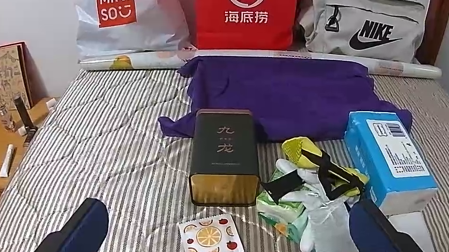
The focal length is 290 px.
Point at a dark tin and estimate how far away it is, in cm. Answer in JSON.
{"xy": [224, 156], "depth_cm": 33.2}
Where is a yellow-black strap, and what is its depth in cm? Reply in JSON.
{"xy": [322, 163], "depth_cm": 29.3}
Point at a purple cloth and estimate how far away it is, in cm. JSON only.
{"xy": [281, 93], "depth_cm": 54.1}
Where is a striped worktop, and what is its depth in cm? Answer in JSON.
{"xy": [121, 149], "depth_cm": 42.4}
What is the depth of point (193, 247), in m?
0.303
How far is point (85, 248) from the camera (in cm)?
8.5
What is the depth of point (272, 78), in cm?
57.7
